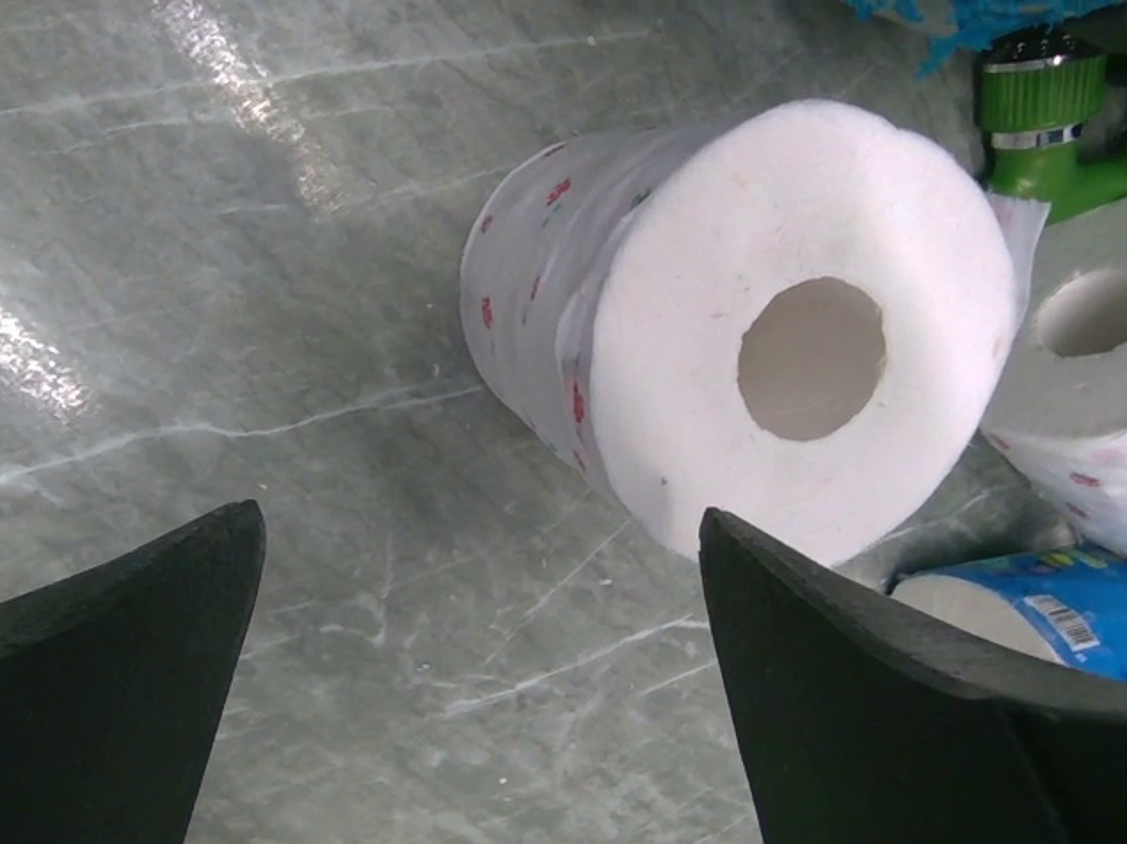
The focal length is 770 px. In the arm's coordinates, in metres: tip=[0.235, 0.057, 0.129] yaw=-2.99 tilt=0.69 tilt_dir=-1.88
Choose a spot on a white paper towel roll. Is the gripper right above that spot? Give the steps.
White paper towel roll: pixel (1126, 413)
Where the gripper would land: (368, 387)
Error right in the picture ≈ 0.235 m
Error up in the picture ≈ -0.005 m
Picture right, in the arm's axes = (cos(yaw), sin(yaw)) = (cos(-2.99), sin(-2.99)) = (-0.989, -0.151)
Picture up, in the arm's axes = (-sin(yaw), cos(yaw)) = (0.151, -0.989)
Move = error right × picture right + error up × picture up = 0.235 × (-0.989, -0.151) + (-0.005) × (0.151, -0.989) = (-0.233, -0.031) m
Goal = tip + move = (0.235, 0.057) + (-0.233, -0.031) = (0.002, 0.026) m
Length of the move = √((-0.233)² + (-0.031)²) = 0.235 m
Lined up (within 0.02 m)? 0.235 ≥ 0.02, so no
